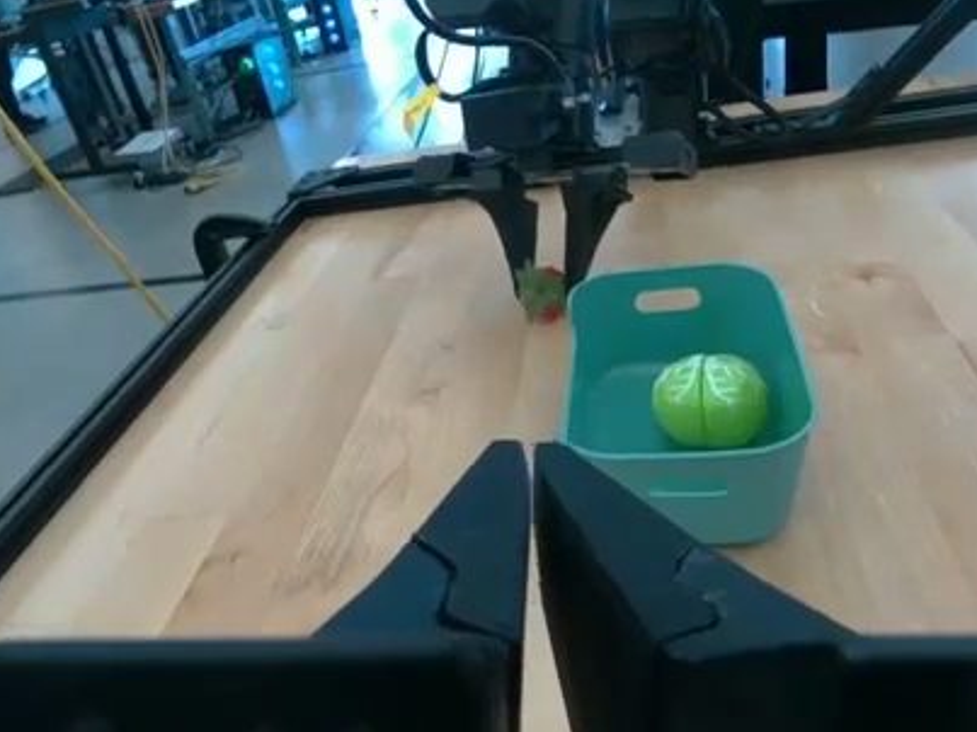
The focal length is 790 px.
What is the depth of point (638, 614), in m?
0.064
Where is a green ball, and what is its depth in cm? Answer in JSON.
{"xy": [711, 389], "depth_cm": 35.2}
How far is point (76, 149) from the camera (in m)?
4.591
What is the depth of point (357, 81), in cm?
504.3
